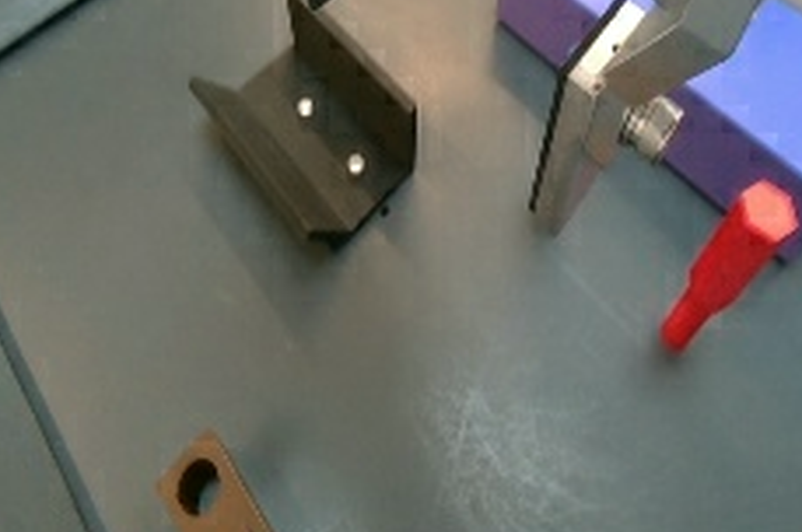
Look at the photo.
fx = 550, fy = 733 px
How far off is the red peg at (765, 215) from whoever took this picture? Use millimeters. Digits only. 227
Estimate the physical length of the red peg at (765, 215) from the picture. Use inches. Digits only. 4
